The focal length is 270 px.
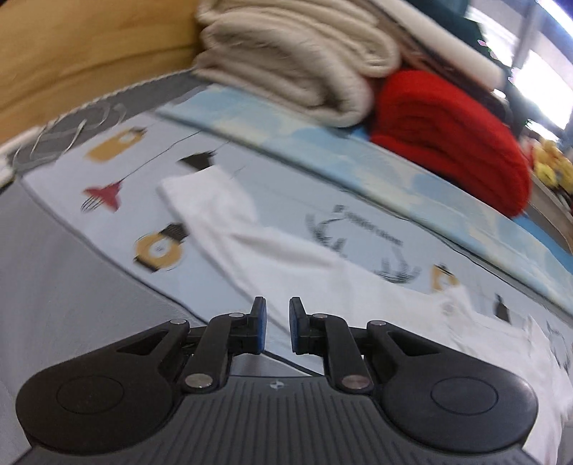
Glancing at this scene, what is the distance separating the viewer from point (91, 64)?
391 millimetres

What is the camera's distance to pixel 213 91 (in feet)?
2.05

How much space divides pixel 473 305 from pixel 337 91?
1.787ft

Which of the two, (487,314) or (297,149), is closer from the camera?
(487,314)

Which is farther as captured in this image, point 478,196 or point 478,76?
point 478,196

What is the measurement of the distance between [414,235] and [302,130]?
0.35 metres

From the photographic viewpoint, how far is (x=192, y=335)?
0.289ft

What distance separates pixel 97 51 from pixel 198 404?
2.291 feet

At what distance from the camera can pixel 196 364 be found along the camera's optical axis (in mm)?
67

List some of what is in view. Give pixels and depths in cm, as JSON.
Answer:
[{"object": "small white garment", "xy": [287, 257], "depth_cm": 32.1}, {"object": "printed bed sheet", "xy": [118, 171], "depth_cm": 34.5}]

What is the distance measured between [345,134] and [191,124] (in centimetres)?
37.8

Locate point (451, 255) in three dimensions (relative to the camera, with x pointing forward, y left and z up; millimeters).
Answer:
(418, -315, -27)

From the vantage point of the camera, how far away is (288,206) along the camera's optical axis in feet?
1.26

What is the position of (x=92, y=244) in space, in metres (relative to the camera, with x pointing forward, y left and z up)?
(0.257, 0.218, -0.004)

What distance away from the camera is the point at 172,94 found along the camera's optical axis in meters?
0.57

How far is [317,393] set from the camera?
0.186ft

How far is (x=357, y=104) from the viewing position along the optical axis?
564mm

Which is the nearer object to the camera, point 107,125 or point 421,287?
point 421,287
